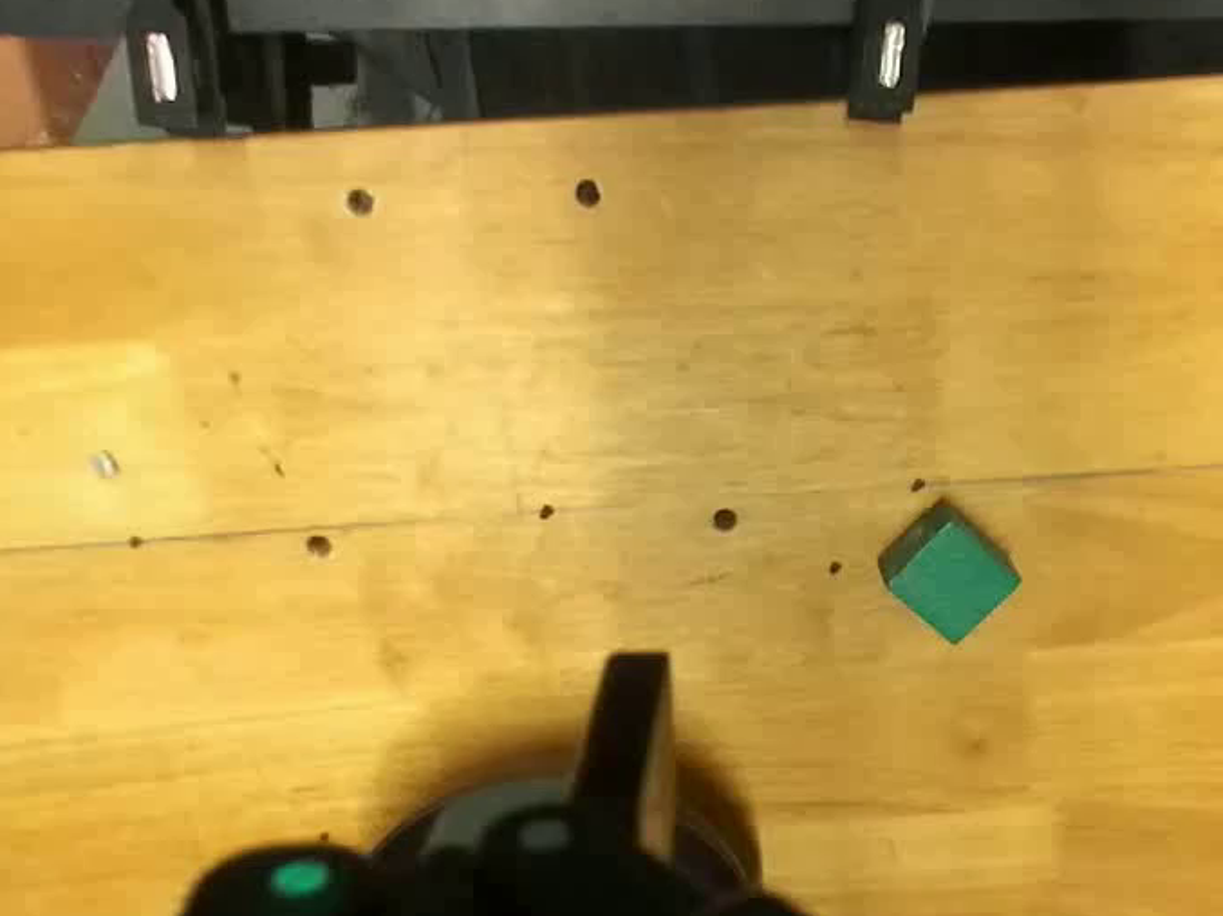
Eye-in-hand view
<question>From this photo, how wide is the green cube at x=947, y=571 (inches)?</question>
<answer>1.8in</answer>
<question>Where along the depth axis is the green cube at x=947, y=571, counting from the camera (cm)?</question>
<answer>51.2cm</answer>
